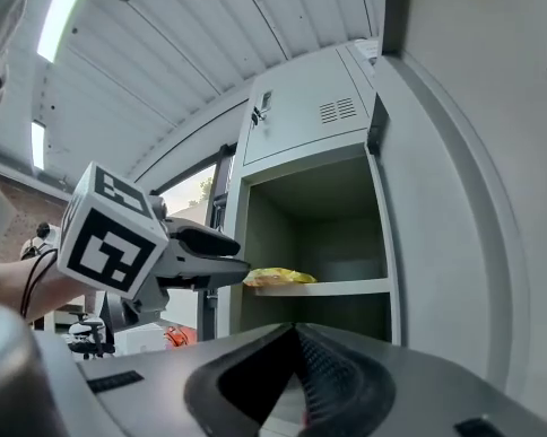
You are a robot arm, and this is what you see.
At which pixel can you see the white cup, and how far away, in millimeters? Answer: I can't tell, because I don't see any white cup.
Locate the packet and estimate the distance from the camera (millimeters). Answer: (278,277), 250 mm
